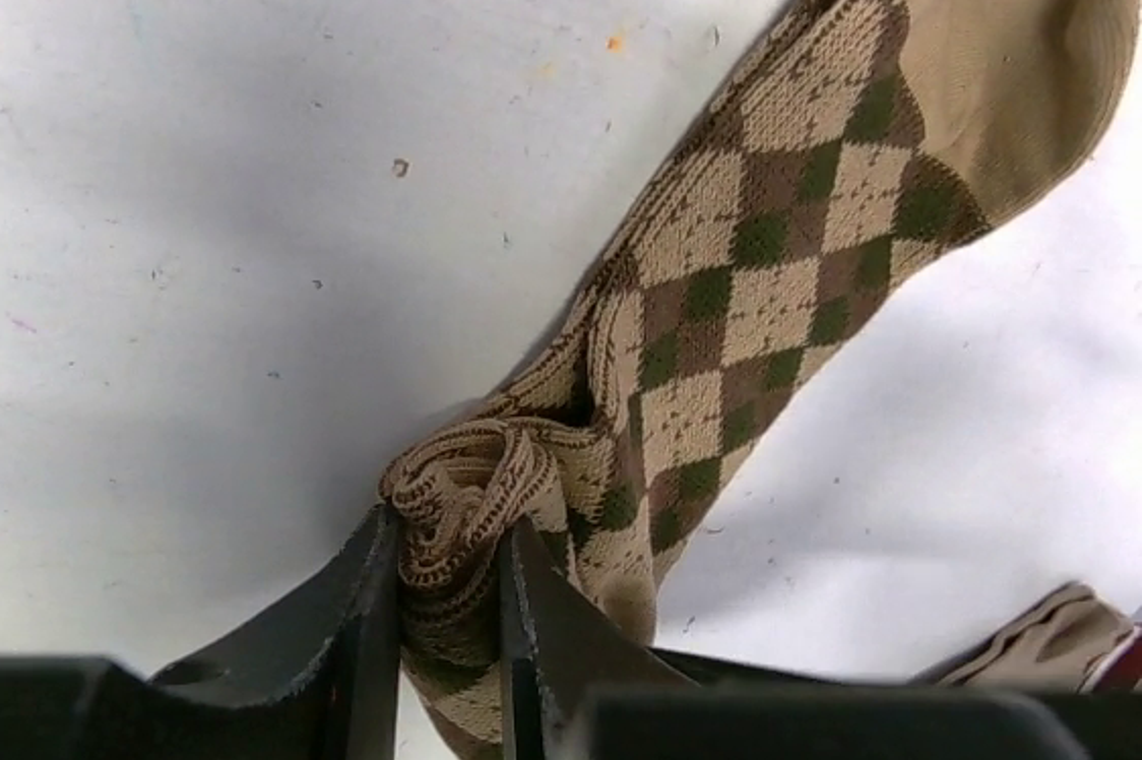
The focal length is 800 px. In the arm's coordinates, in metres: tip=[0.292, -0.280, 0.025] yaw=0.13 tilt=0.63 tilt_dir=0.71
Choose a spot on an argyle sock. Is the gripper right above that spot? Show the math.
Argyle sock: at (941, 76)
Where the gripper would land: (417, 480)
Error right in the picture ~ 0.117 m
Error up in the picture ~ 0.070 m
Picture right, in the arm's axes = (cos(yaw), sin(yaw)) = (cos(0.13), sin(0.13)) = (0.992, 0.130)
Picture up, in the arm's axes = (-sin(yaw), cos(yaw)) = (-0.130, 0.992)
Move = error right * picture right + error up * picture up = 0.117 * (0.992, 0.130) + 0.070 * (-0.130, 0.992) = (0.107, 0.085) m
New position = tip + move = (0.292, -0.280) + (0.107, 0.085) = (0.399, -0.195) m
Distance to move = sqrt(0.107**2 + 0.085**2) = 0.137 m
Lined up (within 0.02 m)? 0.137 >= 0.02, so no
